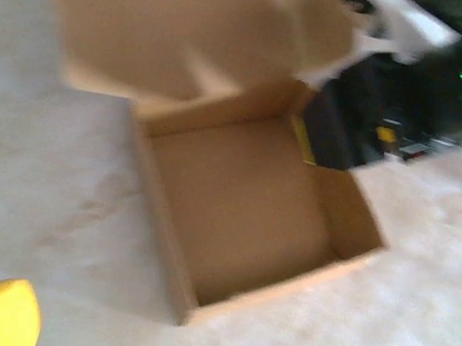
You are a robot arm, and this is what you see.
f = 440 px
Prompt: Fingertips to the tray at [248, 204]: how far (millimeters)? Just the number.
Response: 264

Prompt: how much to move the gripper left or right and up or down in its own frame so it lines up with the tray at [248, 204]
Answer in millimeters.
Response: 5 left, then 127 down

